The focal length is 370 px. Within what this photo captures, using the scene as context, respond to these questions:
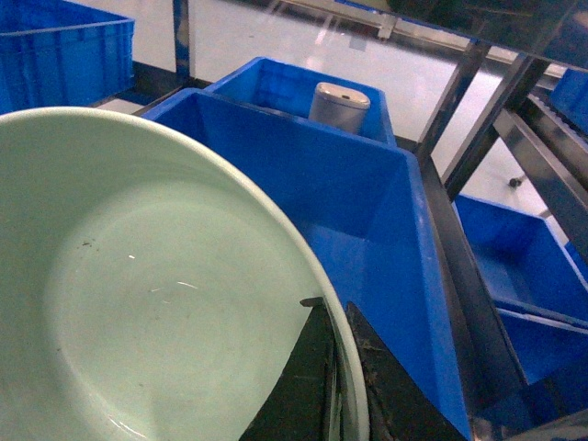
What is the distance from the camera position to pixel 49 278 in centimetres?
11.4

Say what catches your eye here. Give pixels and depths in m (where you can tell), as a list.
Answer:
- large blue crate (349, 211)
- green bowl (139, 294): 0.115 m
- white cylindrical container (338, 103): 0.827 m

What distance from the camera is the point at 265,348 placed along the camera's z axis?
0.11m

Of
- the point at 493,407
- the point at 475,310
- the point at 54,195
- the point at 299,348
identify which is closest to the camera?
the point at 299,348

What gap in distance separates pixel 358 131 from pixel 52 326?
824 millimetres

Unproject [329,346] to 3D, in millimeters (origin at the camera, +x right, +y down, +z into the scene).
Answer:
(6, 25, 79)

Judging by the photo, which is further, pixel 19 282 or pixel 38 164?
pixel 19 282

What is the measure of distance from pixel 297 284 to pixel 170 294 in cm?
4.7

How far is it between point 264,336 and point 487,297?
1.673 feet

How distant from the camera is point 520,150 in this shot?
71.0 cm

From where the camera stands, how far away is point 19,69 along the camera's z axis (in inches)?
24.67

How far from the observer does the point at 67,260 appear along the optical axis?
0.11 meters

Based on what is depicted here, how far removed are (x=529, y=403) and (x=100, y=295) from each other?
38.4 centimetres

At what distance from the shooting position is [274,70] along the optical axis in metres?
0.91

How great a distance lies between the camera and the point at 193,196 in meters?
0.10

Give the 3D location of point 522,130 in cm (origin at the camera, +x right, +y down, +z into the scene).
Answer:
(44.2, -19.7, 73.2)

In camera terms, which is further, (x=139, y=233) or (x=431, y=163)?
(x=431, y=163)

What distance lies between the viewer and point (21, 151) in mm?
82
